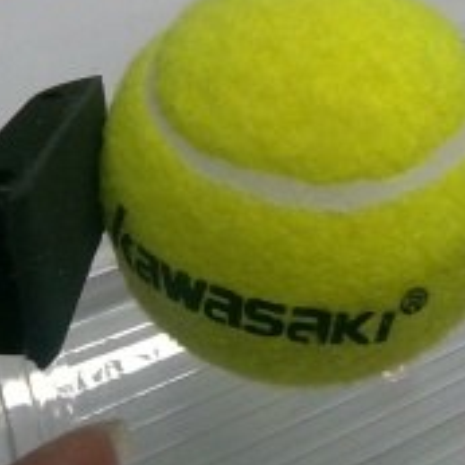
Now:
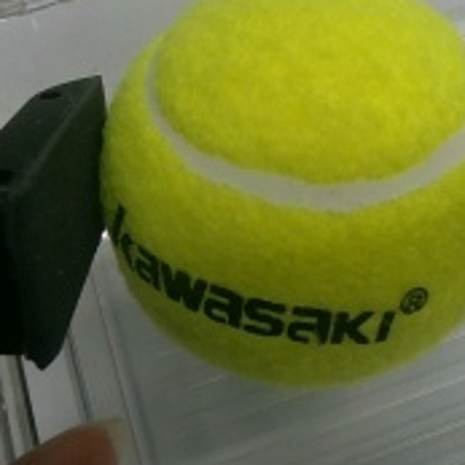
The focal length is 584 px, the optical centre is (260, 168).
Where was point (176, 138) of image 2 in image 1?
moved
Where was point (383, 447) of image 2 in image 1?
out of view
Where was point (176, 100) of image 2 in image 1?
moved
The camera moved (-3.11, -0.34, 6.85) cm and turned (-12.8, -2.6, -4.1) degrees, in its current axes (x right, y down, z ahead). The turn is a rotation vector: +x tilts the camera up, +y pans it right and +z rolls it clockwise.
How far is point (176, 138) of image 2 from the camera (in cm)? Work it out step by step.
Same point in image 1: it moved, so can't triangulate
Estimated depth ~ 8.7 cm
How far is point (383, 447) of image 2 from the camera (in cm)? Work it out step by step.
Same point in image 1: out of view, so can't triangulate
Estimated depth ~ 15.1 cm
